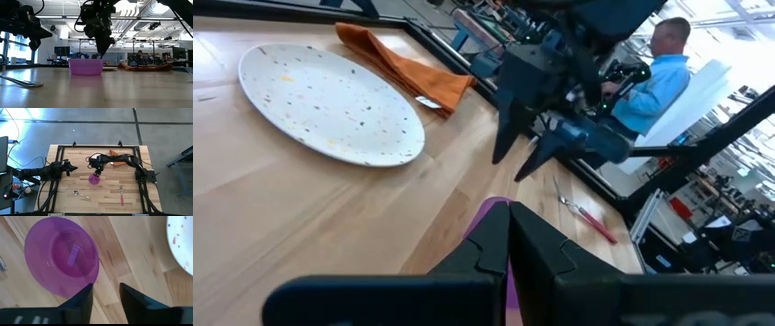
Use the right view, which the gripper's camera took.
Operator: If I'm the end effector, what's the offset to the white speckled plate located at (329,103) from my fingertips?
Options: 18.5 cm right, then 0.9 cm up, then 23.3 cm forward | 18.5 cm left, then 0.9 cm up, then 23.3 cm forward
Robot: 18.5 cm left, then 0.9 cm up, then 23.3 cm forward
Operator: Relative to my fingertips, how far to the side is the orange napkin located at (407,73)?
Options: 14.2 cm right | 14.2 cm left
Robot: 14.2 cm left
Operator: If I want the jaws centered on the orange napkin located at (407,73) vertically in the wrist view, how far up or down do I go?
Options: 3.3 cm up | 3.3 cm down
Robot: 3.3 cm up
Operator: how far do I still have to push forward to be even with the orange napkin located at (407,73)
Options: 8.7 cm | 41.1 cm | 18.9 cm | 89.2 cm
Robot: 41.1 cm
